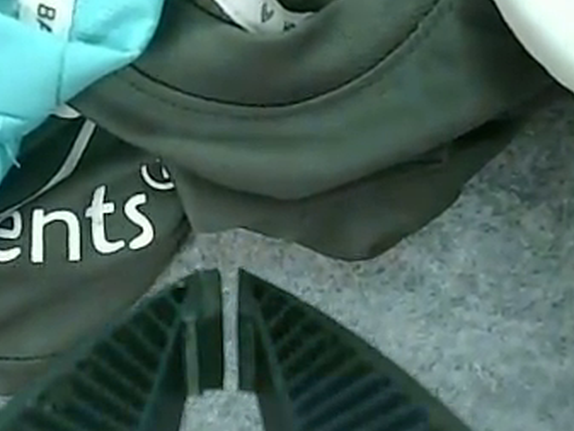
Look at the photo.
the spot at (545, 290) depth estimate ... 22.2 centimetres
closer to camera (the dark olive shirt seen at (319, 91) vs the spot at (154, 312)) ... The spot at (154, 312)
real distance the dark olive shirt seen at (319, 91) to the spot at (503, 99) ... 4.5 centimetres
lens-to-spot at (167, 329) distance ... 12.0 centimetres
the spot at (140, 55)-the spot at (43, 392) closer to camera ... The spot at (43, 392)
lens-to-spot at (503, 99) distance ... 18.1 centimetres
